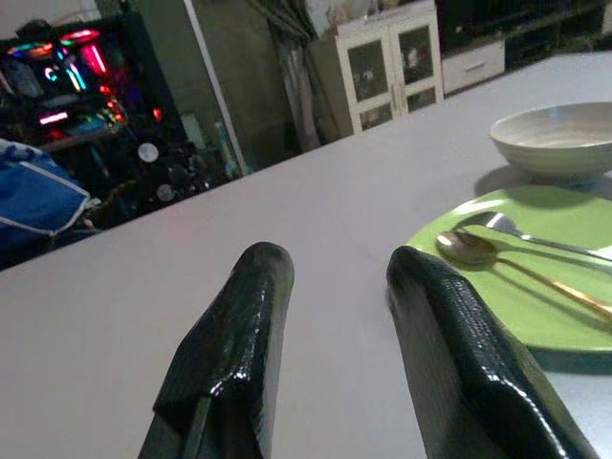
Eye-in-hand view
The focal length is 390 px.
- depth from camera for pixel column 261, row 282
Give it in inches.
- 3.1 in
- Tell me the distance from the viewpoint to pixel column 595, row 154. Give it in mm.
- 367 mm
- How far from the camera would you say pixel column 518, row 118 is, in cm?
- 48.8 cm
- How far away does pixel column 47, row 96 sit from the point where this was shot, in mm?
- 1052 mm
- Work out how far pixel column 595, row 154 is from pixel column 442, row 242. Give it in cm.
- 17.1 cm
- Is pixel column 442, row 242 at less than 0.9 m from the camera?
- yes
